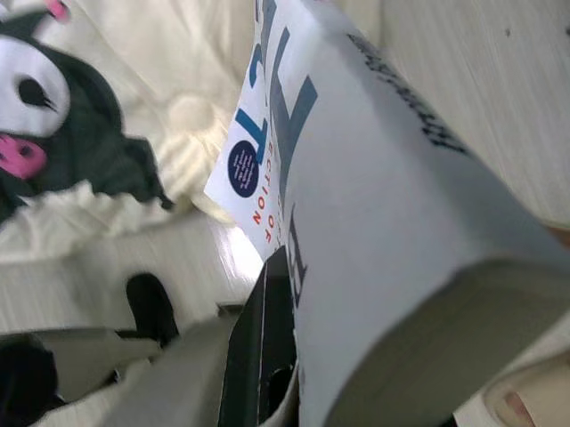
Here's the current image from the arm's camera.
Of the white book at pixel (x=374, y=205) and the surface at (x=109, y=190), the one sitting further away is the surface at (x=109, y=190).
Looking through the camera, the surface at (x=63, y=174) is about 0.319 m away.
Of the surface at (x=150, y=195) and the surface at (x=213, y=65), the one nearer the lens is the surface at (x=213, y=65).
